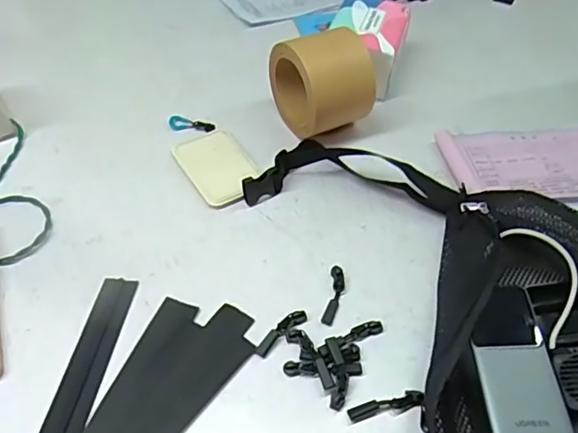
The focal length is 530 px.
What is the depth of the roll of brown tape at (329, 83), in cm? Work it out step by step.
Edges: (272, 95), (374, 69)
Physical size ≈ 11.7 cm
Apparent size = √((374 − 272)² + (95 − 69)²) = 105 px
Distance from the camera = focal length × physical size / apparent size = 530 × 11.7 / 105 = 59.1 cm
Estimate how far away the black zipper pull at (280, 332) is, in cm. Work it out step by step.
Edges: (256, 353), (304, 311)
Physical size ≈ 5.3 cm
Apparent size = √((304 − 256)² + (353 − 311)²) = 64 px
Distance from the camera = focal length × physical size / apparent size = 530 × 5.3 / 64 = 43.9 cm
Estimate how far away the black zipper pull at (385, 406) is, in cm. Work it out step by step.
Edges: (348, 417), (423, 396)
Physical size ≈ 5.9 cm
Apparent size = √((423 − 348)² + (417 − 396)²) = 78 px
Distance from the camera = focal length × physical size / apparent size = 530 × 5.9 / 78 = 40.1 cm
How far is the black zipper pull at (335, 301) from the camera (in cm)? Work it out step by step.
Edges: (339, 266), (328, 326)
Physical size ≈ 5.4 cm
Apparent size = √((339 − 328)² + (326 − 266)²) = 61 px
Distance from the camera = focal length × physical size / apparent size = 530 × 5.4 / 61 = 46.9 cm
